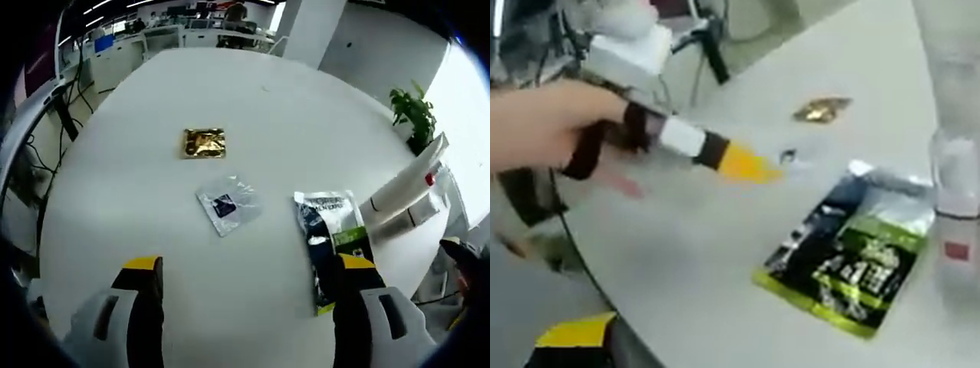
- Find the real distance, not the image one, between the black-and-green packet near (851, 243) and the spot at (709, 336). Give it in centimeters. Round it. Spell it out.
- Fourteen centimetres
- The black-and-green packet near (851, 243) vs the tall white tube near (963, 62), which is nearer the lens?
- The tall white tube
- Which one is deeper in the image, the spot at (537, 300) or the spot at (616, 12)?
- The spot at (537, 300)
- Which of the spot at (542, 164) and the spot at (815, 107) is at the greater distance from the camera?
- The spot at (815, 107)
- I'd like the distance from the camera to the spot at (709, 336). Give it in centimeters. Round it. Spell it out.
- Twenty-eight centimetres
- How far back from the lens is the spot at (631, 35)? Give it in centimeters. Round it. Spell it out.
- Twenty-seven centimetres
